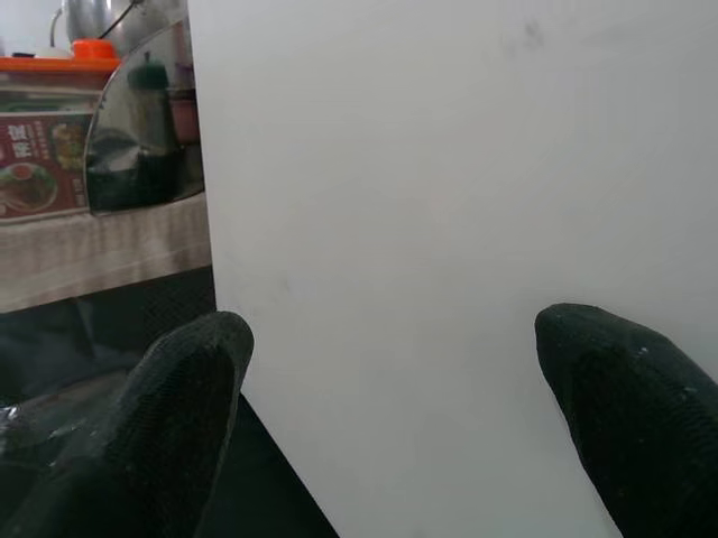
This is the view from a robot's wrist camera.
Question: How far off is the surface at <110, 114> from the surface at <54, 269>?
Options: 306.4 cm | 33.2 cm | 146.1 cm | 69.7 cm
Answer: 33.2 cm

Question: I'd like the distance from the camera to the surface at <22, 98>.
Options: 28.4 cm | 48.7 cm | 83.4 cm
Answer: 83.4 cm

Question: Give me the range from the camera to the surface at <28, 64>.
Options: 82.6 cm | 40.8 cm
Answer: 82.6 cm

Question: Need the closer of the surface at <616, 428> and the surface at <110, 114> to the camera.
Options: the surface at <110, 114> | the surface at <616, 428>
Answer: the surface at <616, 428>

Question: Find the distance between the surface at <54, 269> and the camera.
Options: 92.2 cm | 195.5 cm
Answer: 92.2 cm

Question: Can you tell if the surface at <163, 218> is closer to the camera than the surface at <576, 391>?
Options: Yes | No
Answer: No

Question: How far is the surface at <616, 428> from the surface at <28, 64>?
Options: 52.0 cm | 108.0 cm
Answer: 108.0 cm

